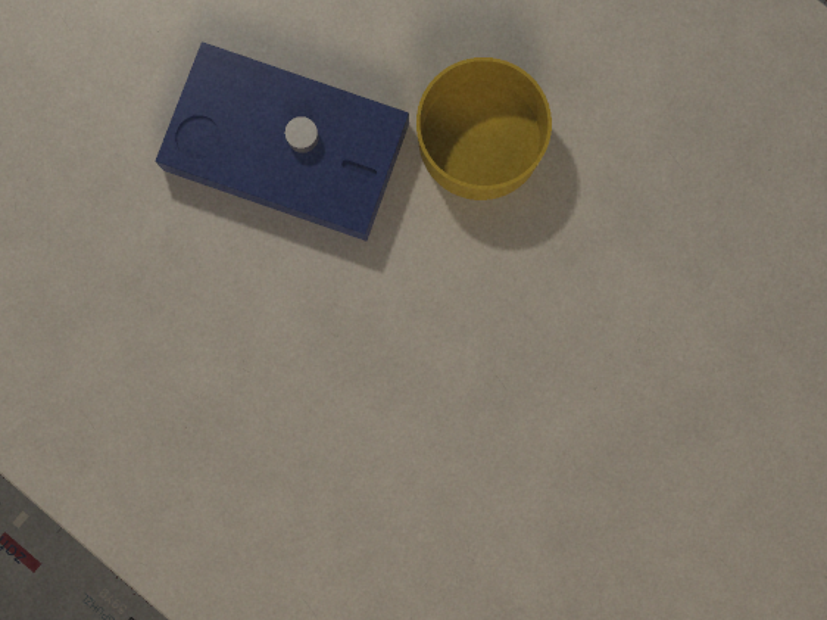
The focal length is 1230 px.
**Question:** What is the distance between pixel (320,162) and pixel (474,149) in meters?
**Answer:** roughly 0.139 meters

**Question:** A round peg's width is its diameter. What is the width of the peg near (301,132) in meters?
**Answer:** roughly 0.027 meters

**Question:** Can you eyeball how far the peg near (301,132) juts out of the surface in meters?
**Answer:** roughly 0.016 meters

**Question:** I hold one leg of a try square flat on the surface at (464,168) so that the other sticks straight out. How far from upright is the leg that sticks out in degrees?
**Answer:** roughly 0°

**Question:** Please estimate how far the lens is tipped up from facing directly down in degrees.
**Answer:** roughly 6°

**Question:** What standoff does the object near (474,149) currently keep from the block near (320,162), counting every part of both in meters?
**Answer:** roughly 0.008 meters

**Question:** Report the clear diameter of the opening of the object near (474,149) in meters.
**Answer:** roughly 0.108 meters

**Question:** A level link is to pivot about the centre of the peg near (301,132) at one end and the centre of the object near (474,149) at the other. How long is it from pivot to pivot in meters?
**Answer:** roughly 0.154 meters

